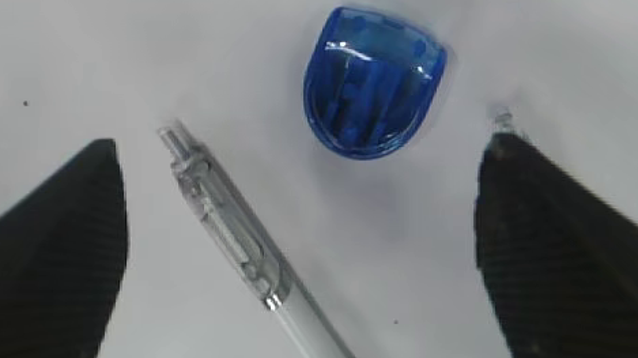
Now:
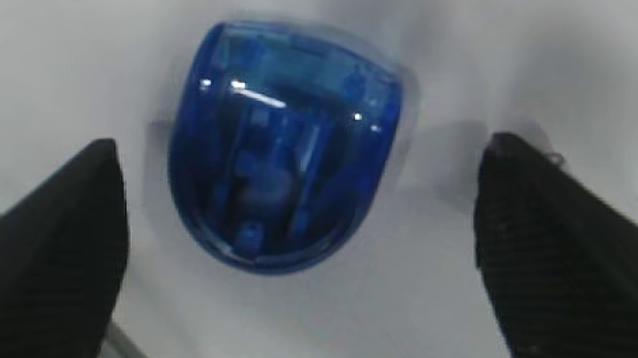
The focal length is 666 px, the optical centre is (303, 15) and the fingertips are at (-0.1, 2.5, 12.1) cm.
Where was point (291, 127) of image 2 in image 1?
[377, 71]
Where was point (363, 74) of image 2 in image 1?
[424, 42]
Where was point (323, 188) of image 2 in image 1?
[394, 109]
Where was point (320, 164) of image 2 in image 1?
[393, 94]
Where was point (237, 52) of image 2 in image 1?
[349, 24]
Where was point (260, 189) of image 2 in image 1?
[357, 107]
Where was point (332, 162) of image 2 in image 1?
[401, 94]
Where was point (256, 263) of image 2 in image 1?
[352, 151]
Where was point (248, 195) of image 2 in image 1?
[349, 109]
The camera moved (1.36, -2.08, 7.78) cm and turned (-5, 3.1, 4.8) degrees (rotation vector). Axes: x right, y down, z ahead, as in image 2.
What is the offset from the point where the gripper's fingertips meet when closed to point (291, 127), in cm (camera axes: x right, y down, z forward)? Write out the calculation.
Same point in image 1: (377, 71)
Lens distortion: small
Corrected for the turn = (377, 71) rotated by (5, -3.1, -4.8) degrees = (343, 8)
Disparity in y = 8 - 127 = -119 px
Pixels from centre = 8 - 15 = -7 px
Depth = (focal length · move down - pixels from centre · move ahead) / disparity = (666 · (-2.08) - (-7) · 7.78) / (-119) = (-1385.28 - (-54.46)) / (-119) = -1330.82 / (-119) = 11.2 cm
Right of the camera = (x - centre x) · depth / focal length = (291 - 303) · 11.2 / 666 = -0.2 cm
Down from the camera = (y - centre y) · depth / focal length = (127 - 15) · 11.2 / 666 = 1.9 cm
Offset = (right, down, depth) - fingertips = (-0.2, 1.9, 11.2) - (-0.1, 2.5, 12.1) = (-0.1, -0.6, -0.9) cm
Between the fingers? yes
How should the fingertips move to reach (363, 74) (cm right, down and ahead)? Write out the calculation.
Same point in image 1: (424, 42)
Lens distortion: small
Corrected for the turn = (424, 42) rotated by (5, -3.1, -4.8) degrees = (387, -25)
Disparity in y = -25 - 74 = -99 px
Pixels from centre = -25 - 15 = -40 px
Depth = (focal length · move down - pixels from centre · move ahead) / disparity = (666 · (-2.08) - (-40) · 7.78) / (-99) = (-1385.28 - (-311.2)) / (-99) = -1074.08 / (-99) = 10.8 cm
Right of the camera = (x - centre x) · depth / focal length = (363 - 303) · 10.8 / 666 = 1.0 cm
Down from the camera = (y - centre y) · depth / focal length = (74 - 15) · 10.8 / 666 = 1.0 cm
Offset = (right, down, depth) - fingertips = (1.0, 1.0, 10.8) - (-0.1, 2.5, 12.1) = (1.1, -1.5, -1.3) cm
Between the fingers? no
